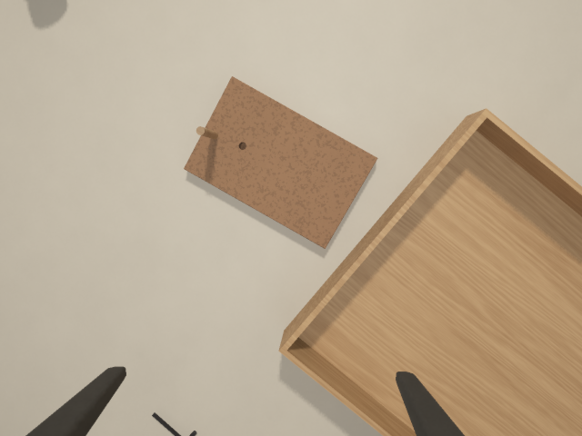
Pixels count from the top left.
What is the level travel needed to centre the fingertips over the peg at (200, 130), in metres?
0.11

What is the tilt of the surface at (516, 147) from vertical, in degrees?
1

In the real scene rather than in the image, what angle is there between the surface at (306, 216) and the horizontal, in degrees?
0

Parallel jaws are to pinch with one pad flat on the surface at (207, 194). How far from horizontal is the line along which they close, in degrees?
90

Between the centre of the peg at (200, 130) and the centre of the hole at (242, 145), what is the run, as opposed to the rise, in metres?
0.02

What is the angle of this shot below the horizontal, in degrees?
83

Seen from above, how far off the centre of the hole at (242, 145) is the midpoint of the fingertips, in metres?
0.09

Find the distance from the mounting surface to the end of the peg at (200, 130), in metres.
0.04

